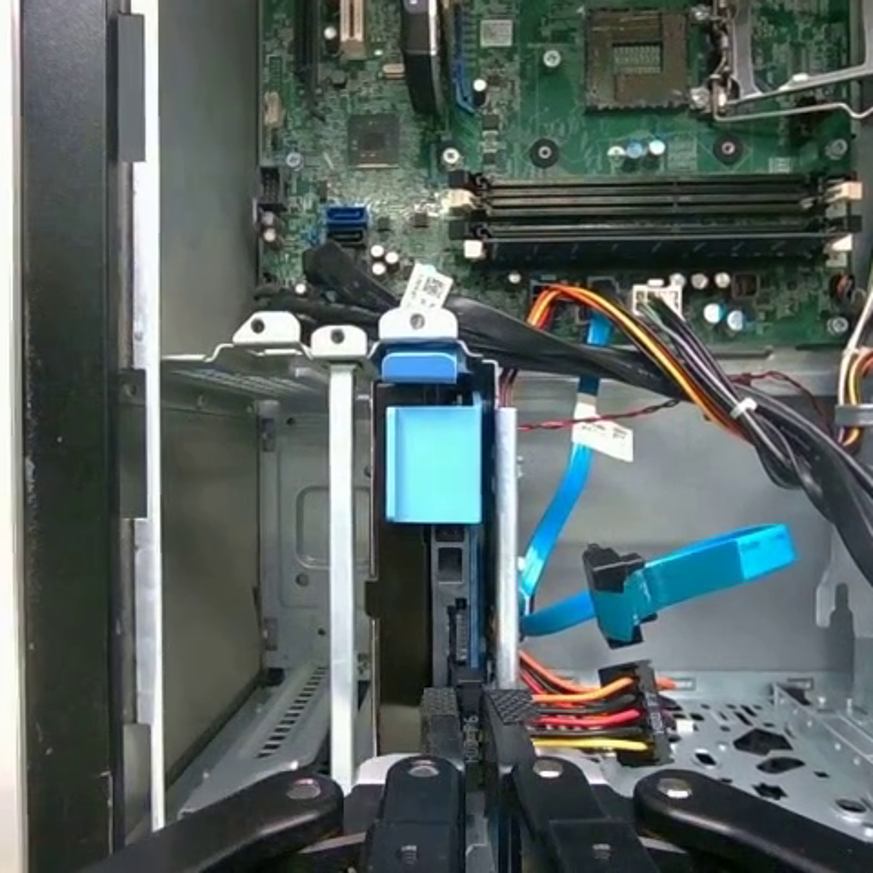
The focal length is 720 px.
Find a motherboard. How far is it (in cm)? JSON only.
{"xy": [517, 146], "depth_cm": 29.9}
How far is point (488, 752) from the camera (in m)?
0.138
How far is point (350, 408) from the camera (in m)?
0.165
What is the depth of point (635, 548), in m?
0.315
